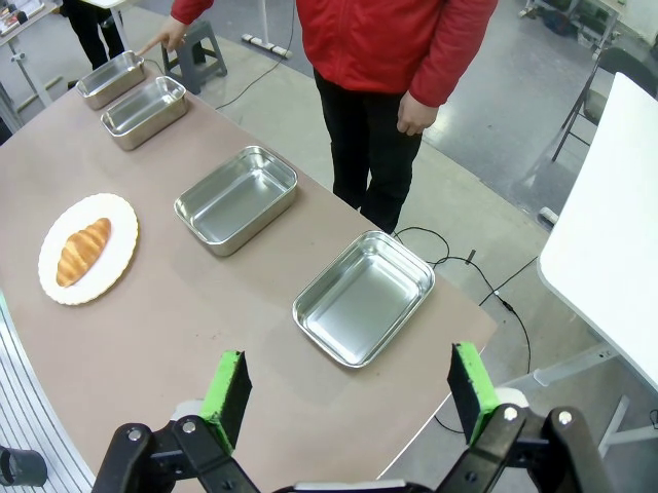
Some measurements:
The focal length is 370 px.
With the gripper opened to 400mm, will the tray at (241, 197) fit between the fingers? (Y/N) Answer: Y
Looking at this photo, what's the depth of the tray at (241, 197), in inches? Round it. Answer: 25in
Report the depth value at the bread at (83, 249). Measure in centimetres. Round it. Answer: 53cm
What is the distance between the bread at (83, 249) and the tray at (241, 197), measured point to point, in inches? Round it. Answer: 12in
